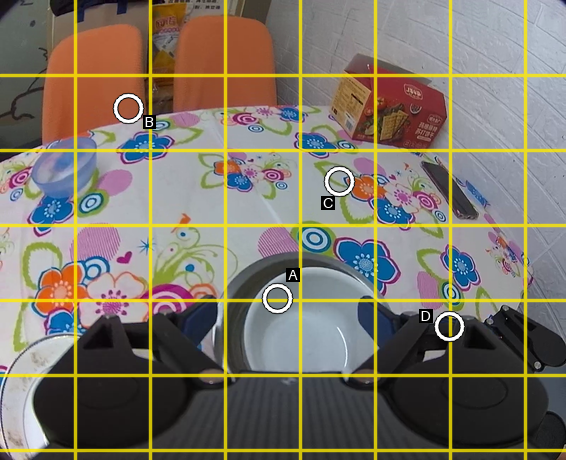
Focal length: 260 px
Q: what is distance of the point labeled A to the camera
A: 20.5 cm
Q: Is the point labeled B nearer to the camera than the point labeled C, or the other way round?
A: the point labeled C
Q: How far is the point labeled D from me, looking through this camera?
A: 8.5 cm
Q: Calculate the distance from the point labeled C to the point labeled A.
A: 23.2 cm
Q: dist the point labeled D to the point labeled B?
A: 86.5 cm
